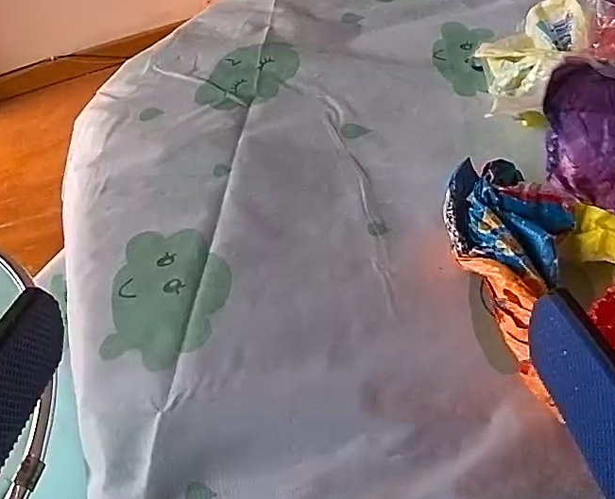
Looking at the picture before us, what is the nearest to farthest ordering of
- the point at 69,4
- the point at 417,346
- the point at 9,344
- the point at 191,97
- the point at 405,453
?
1. the point at 9,344
2. the point at 405,453
3. the point at 417,346
4. the point at 191,97
5. the point at 69,4

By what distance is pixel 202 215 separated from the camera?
23.4 cm

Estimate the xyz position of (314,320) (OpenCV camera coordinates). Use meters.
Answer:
(0.002, 0.023, 0.192)

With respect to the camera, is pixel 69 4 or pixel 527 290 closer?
pixel 527 290

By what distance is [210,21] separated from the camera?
360 mm

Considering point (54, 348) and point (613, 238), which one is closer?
point (54, 348)

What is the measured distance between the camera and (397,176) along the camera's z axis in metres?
0.241

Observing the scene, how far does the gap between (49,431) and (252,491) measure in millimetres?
86

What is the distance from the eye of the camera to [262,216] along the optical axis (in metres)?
0.230

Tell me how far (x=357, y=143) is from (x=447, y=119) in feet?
0.150

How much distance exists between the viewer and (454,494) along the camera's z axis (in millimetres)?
141

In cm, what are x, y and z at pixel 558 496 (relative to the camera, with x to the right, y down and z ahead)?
(6.5, 6.8, 13.4)

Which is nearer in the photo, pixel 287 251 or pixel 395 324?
pixel 395 324

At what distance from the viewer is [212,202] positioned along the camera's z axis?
0.782 feet

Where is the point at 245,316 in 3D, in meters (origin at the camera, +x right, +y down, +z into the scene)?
(-0.021, 0.023, 0.195)

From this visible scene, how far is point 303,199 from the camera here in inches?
9.28

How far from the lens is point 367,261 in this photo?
21.0cm

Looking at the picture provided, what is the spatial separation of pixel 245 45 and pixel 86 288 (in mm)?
182

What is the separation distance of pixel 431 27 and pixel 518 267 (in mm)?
214

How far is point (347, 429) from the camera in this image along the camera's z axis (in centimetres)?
16.2

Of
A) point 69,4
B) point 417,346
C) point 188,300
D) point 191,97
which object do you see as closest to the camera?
point 417,346

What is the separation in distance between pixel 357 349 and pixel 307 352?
0.051 ft

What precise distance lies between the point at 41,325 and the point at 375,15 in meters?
0.303
